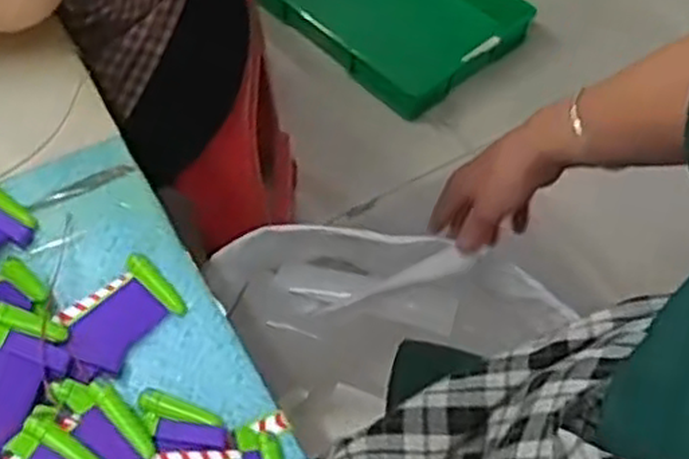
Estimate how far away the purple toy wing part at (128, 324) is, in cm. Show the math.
Edge pixels: (71, 370), (175, 289)
Real size ≈ 7.1 cm
Size in the image = √((175 − 71)² + (370 − 289)²) = 132 px
Focal length ≈ 750 px
Depth = focal length × real size ÷ size in the image = 750 × 7.1 ÷ 132 = 40.3 cm
